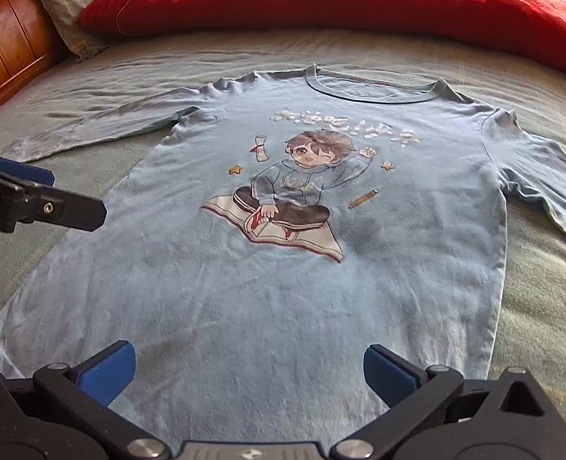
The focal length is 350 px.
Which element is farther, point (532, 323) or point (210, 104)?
point (210, 104)

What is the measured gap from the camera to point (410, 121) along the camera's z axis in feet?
1.215

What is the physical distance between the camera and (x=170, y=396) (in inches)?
7.65

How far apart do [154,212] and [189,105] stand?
233mm

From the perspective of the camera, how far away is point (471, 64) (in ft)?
1.660

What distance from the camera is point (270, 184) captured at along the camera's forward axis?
314 mm

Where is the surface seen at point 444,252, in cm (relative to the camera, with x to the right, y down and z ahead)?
(11.8, 1.4, 23.9)

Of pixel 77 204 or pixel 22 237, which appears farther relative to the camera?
pixel 22 237

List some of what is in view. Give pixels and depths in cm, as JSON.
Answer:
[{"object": "grey pillow", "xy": [73, 8], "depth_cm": 93.0}]

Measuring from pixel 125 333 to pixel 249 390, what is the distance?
101mm

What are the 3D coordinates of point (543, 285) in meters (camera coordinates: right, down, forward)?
(0.193, 0.034, 0.207)

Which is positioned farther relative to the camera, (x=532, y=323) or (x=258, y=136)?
(x=258, y=136)

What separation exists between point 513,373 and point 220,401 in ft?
0.539

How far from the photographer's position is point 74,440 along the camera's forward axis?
48 millimetres

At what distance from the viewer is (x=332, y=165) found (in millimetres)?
320

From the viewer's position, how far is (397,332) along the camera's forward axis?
205 millimetres

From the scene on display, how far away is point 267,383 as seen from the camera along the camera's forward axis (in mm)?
194

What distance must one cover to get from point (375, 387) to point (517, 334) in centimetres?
13.8
